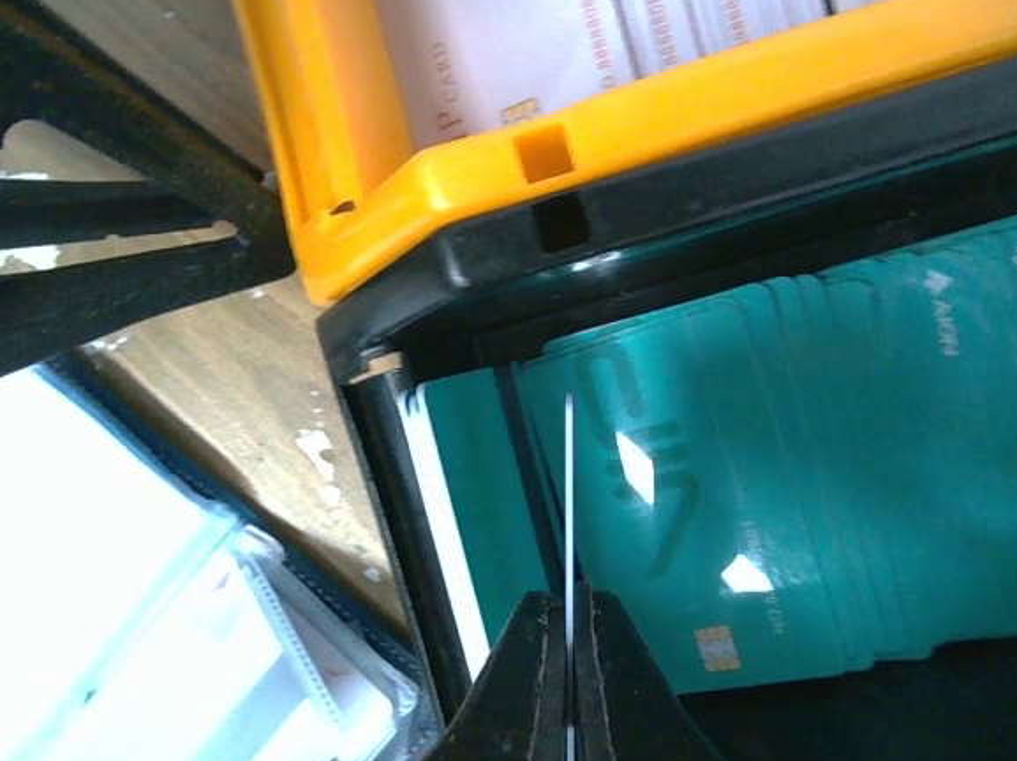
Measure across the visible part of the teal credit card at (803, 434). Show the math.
True span ~ 8.6 cm
Opposite edges: (766, 282), (862, 669)
Span in the image = sqrt((862 - 766)**2 + (669 - 282)**2) = 399 px
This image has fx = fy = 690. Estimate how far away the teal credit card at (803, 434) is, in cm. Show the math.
Distance = focal length * true span / span in the image = 690 * 8.6 / 399 = 14.9 cm
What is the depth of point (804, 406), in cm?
14.7
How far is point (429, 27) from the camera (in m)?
0.15
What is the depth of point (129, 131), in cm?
11.2
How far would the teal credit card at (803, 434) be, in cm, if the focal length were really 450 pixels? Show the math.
Distance = focal length * true span / span in the image = 450 * 8.6 / 399 = 9.7 cm
